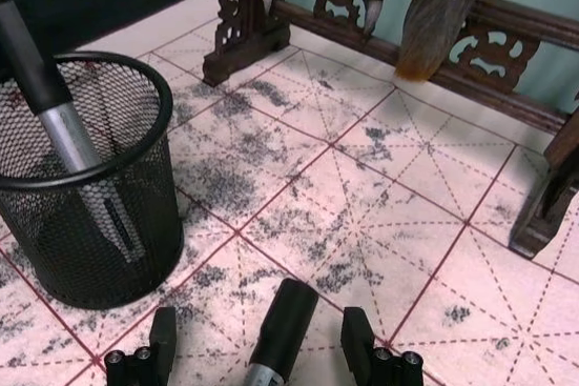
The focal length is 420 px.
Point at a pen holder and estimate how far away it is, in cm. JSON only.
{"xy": [66, 218], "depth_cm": 15.9}
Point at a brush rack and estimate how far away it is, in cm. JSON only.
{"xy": [248, 34], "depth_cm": 34.7}
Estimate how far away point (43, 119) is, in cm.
18.2
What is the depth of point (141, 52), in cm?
38.4
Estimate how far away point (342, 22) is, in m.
0.292
